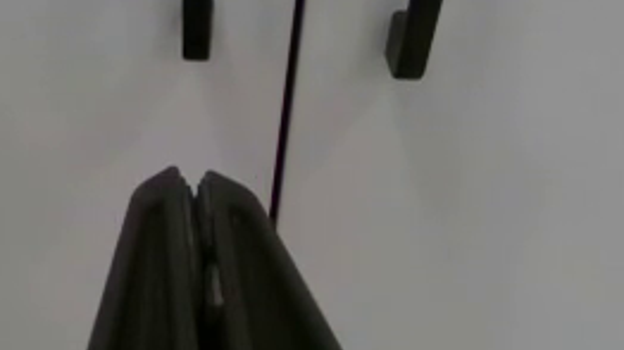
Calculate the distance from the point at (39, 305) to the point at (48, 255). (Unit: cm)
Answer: Roughly 4.0 centimeters.
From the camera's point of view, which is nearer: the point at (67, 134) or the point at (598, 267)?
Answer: The point at (67, 134).
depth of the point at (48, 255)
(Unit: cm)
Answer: Roughly 37.9 centimeters.
